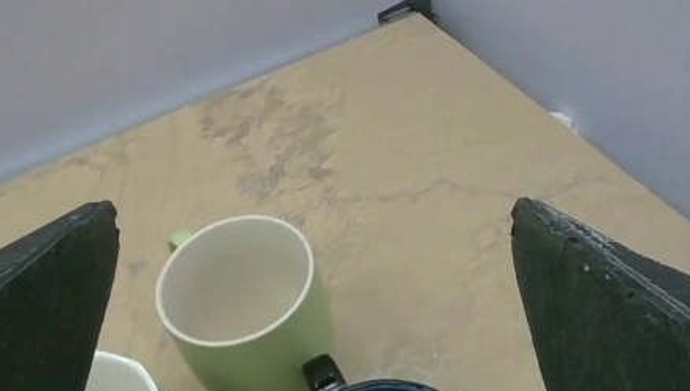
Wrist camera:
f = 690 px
Input: How far is the point at (198, 86) located from the point at (670, 315)? Report lengths in inches. Number only.
Output: 24.5
Input: Which of the point at (198, 86) and the point at (553, 0) is the camera farther from?
Output: point at (198, 86)
Input: How far into the scene is the point at (561, 309), counting from the camera? Report lengths in inches. Number only.
Output: 4.9
Input: How far from the camera would you say the point at (54, 290) is? Report lengths in inches. Number only.
Output: 4.5
Input: Where along the depth axis is the point at (510, 141), counting from the camera? Report lengths in inches. Number only.
Output: 20.9
Input: What's farther from the viewpoint: the point at (333, 117) or the point at (670, 315)?
Output: point at (333, 117)
Input: So how far is the point at (510, 141) from the point at (333, 117)? Report lengths in inches. Number only.
Output: 6.0
